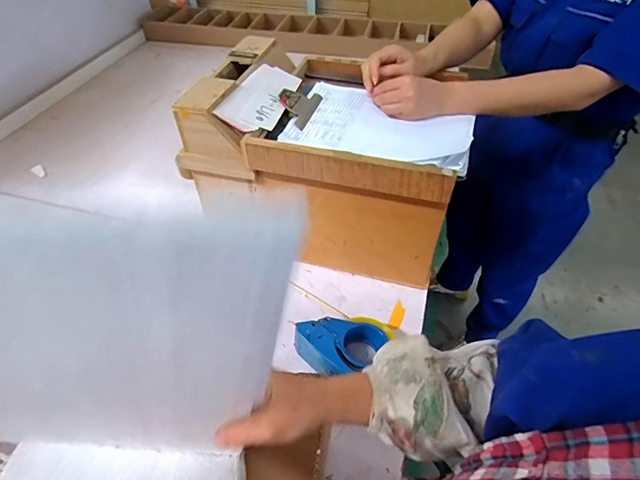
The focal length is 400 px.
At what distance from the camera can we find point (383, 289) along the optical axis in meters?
0.780

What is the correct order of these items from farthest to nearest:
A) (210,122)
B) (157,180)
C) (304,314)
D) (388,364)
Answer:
(157,180) → (304,314) → (210,122) → (388,364)

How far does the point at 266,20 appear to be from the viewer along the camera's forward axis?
1.529 metres

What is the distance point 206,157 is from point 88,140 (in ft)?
2.261

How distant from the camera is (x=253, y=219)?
772 millimetres

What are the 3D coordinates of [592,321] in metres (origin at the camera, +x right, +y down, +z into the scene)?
(1.228, 0.368, 1.803)

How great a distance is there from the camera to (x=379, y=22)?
59.83 inches

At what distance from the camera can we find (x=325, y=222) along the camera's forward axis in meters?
0.732

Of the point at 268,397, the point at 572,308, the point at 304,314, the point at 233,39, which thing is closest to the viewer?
the point at 268,397

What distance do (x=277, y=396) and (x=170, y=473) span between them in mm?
137

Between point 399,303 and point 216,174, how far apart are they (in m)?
0.407

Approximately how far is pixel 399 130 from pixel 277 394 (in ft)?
1.591

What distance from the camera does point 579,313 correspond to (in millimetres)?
1842

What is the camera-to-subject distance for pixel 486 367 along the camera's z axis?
355mm

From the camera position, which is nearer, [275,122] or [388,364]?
[388,364]

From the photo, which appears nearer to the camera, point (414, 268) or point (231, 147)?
point (231, 147)

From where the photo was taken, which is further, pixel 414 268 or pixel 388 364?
pixel 414 268

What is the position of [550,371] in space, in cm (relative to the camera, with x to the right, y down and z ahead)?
(15.1, 8.6, 26.2)

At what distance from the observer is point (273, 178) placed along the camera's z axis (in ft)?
2.179

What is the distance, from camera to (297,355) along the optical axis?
688mm

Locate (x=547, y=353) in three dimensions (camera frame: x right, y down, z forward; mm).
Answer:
(155, 78, 273)

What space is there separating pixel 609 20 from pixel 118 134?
118.8 centimetres

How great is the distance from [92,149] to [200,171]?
2.027 ft
